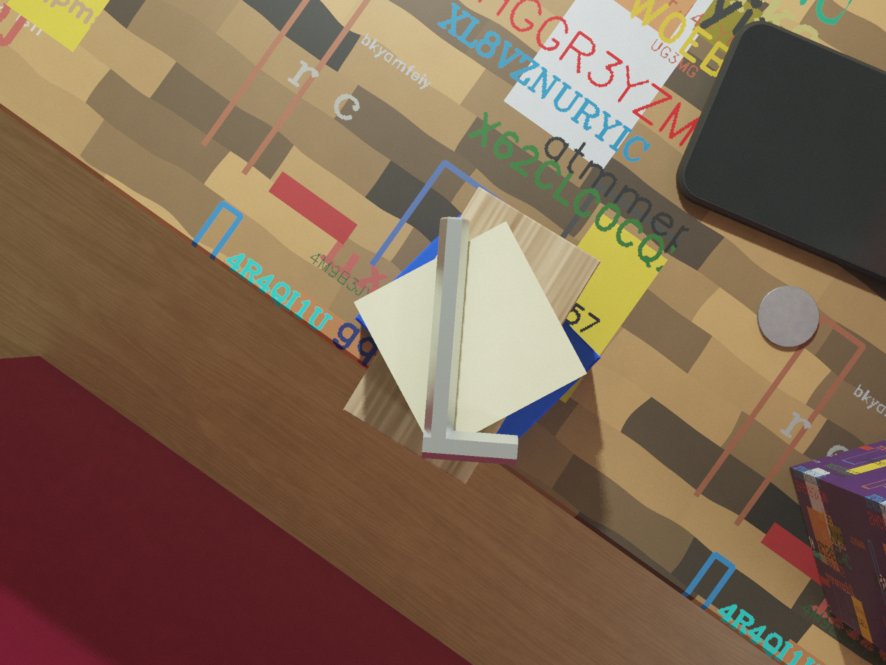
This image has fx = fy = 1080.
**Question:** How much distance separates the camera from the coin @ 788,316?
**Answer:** about 434 millimeters

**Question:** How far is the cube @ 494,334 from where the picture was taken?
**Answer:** about 307 millimeters

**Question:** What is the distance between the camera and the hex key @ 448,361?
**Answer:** about 300 millimeters

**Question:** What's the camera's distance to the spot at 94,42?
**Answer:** about 436 millimeters

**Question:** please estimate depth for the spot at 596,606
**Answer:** about 1382 millimeters

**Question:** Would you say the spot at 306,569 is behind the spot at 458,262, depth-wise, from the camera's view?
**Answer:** yes

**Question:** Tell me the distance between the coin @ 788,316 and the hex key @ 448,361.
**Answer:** about 193 millimeters

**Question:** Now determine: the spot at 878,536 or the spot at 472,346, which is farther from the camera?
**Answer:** the spot at 878,536

